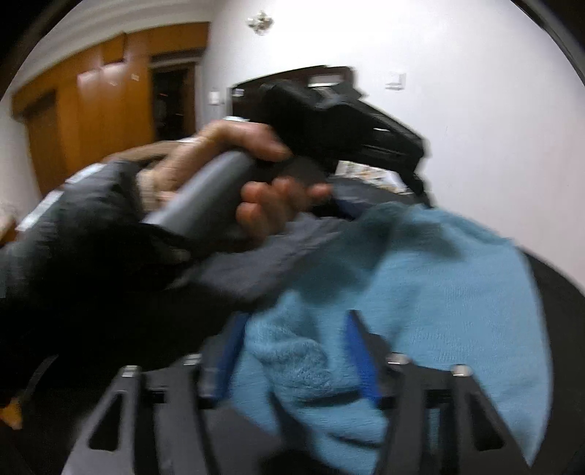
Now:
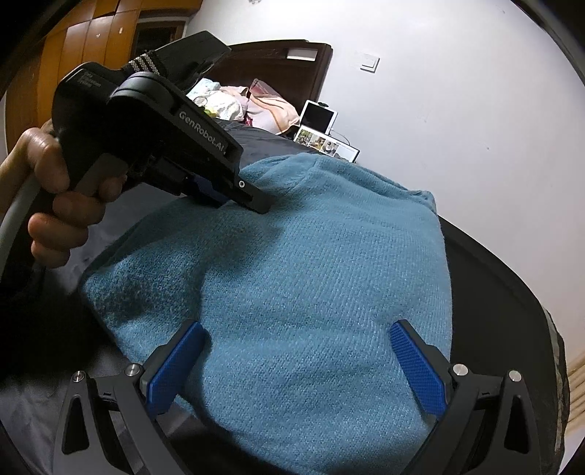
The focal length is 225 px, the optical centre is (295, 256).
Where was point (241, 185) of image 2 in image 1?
moved
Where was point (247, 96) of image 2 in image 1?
hidden
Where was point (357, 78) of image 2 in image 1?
[383, 98]
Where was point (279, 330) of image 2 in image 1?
hidden
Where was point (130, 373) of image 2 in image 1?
on the gripper
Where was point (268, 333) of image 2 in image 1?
hidden
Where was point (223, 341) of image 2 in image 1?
hidden
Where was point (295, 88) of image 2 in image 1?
hidden
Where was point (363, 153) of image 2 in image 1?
hidden
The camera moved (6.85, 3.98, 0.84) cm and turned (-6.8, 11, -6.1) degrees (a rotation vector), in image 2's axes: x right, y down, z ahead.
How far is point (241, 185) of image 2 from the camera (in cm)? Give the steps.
In image 1: it moved, so can't triangulate
Estimated depth ~ 13.2 cm
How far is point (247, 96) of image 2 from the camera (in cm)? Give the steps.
In image 1: hidden, so can't triangulate
Estimated depth ~ 126.3 cm
